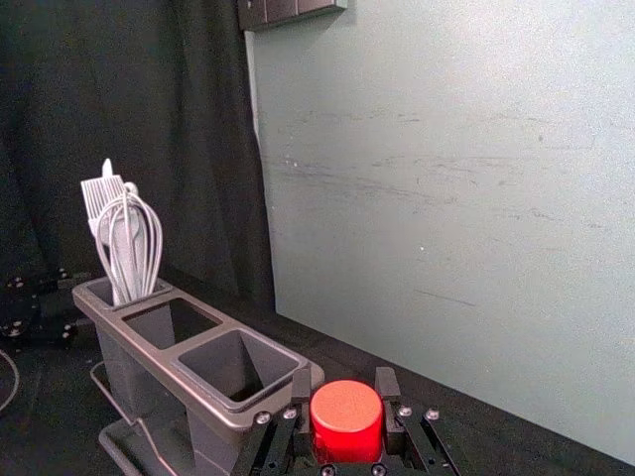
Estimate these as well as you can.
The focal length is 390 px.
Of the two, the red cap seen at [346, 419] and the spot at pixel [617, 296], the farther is the spot at pixel [617, 296].
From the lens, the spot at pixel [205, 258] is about 1006 mm away.
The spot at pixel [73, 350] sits 517 mm from the camera.
